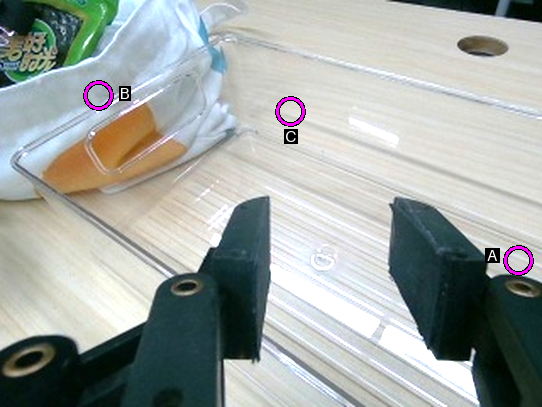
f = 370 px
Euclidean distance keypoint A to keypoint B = 9.8 in.
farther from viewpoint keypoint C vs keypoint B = Keypoint C.
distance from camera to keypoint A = 7.6 in.
